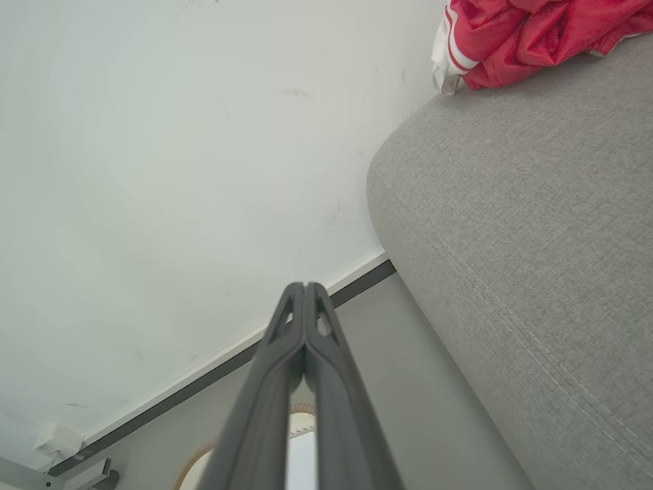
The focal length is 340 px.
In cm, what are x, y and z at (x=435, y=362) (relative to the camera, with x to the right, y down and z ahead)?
(18.6, 20.2, 56.2)

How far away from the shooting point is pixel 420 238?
31.9cm

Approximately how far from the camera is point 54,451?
0.789m

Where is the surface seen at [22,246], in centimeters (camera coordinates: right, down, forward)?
(-57.1, 0.1, 57.2)

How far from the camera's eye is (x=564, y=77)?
28.2 centimetres

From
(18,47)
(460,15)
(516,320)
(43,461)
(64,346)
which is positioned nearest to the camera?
(516,320)

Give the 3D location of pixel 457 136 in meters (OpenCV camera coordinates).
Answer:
(0.127, -0.106, 0.337)

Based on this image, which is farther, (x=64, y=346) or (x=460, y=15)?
(x=64, y=346)

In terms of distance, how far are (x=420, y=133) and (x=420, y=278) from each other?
17.5 cm

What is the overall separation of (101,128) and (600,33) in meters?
0.619

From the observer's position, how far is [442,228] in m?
0.291

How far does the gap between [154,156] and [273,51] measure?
0.255 m

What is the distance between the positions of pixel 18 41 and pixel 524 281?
0.679 meters

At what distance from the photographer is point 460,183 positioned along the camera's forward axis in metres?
0.297

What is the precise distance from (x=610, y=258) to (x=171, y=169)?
0.586m

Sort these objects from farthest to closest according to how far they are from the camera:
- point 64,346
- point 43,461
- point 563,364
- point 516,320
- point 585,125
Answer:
point 43,461 → point 64,346 → point 585,125 → point 516,320 → point 563,364

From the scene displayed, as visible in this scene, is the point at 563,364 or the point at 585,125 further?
the point at 585,125

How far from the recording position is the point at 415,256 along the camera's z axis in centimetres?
32.8

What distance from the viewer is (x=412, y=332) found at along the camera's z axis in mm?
629

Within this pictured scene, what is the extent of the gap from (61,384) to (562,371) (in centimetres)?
101.3

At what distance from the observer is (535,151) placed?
254mm

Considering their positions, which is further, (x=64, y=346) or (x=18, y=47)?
(x=64, y=346)

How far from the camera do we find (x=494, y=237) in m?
0.242
